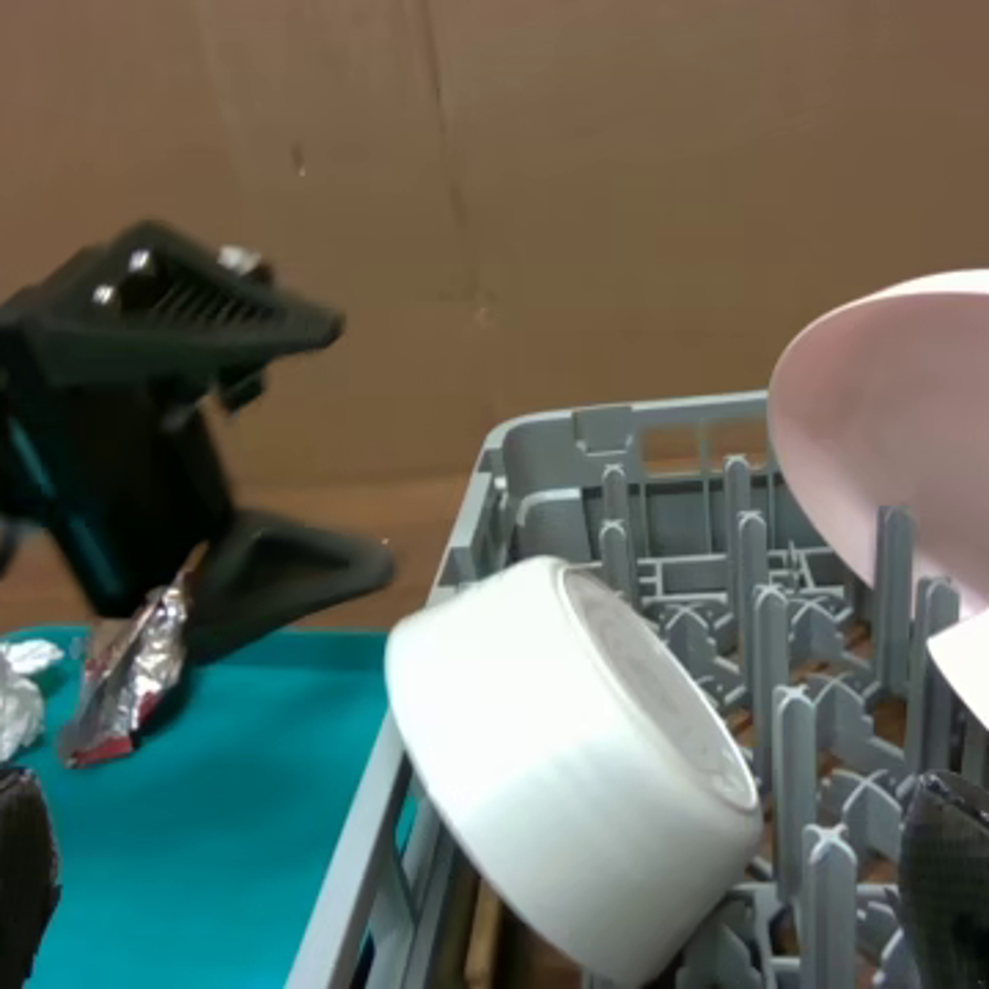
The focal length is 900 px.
[request] Quick one: depth of the grey rack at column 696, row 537?
[reply] about 0.448 m
[request] Where is the grey rack left-right relative to the gripper fingers, and how far?
[reply] 0.110 m to the right
